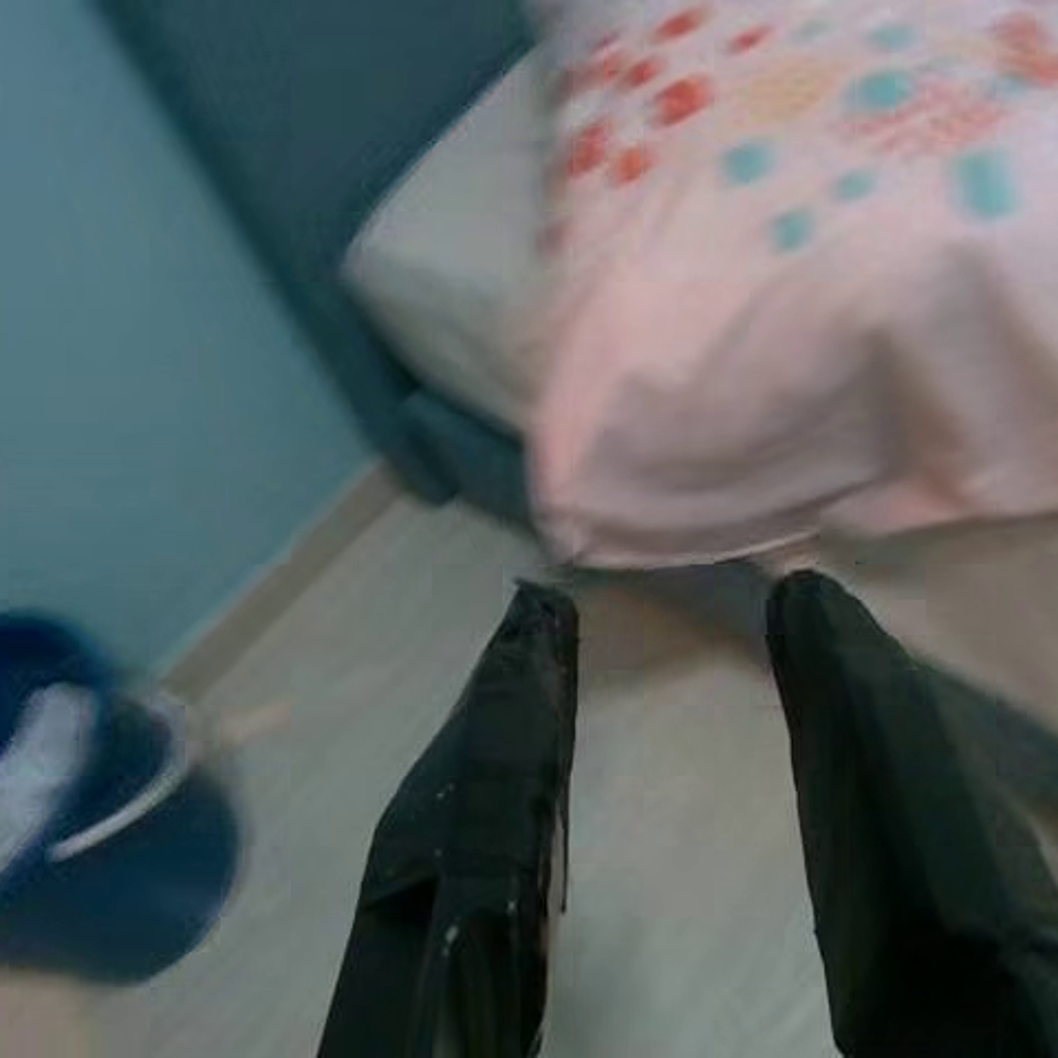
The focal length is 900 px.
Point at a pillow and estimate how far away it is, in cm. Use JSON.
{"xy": [889, 281], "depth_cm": 42.0}
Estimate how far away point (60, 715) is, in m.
0.903
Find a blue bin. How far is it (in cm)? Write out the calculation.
Position in the image: (128, 803)
Edges: (54, 622), (54, 970)
Size in the image = 970 - 622 = 348 px
True size ≈ 30.9 cm
Distance from the camera = focal length × true size / size in the image = 900 × 30.9 / 348 = 79.9 cm
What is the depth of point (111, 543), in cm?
91.4
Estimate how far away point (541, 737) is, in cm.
7.4
